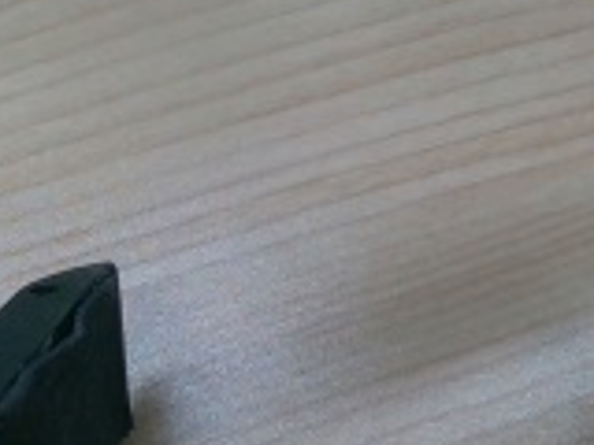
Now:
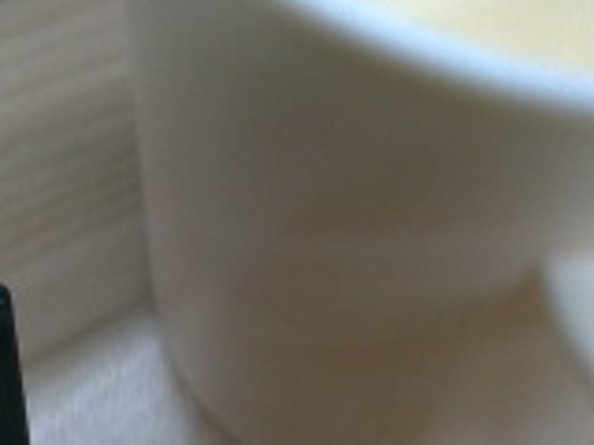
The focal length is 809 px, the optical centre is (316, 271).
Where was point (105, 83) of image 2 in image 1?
out of view
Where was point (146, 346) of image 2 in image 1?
out of view
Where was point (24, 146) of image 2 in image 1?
out of view
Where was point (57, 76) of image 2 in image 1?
out of view
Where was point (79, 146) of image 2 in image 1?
out of view
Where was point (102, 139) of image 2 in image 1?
out of view
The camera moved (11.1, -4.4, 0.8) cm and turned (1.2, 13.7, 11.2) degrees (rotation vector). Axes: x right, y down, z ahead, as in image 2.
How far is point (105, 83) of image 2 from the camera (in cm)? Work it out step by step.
Same point in image 1: out of view, so can't triangulate
Depth by eye ≈ 17.1 cm
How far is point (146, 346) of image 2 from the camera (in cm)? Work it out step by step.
Same point in image 1: out of view, so can't triangulate
Depth by eye ≈ 14.0 cm
